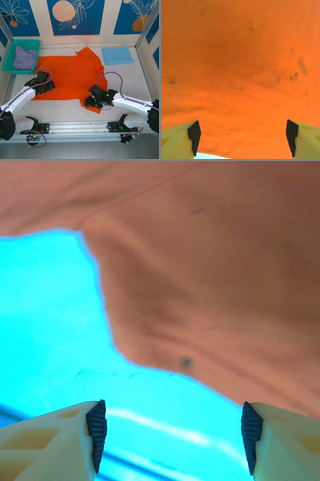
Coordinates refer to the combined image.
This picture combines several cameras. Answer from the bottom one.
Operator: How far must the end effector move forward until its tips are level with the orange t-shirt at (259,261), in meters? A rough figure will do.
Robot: 0.05
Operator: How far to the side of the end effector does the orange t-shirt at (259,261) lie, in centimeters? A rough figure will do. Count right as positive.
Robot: +4
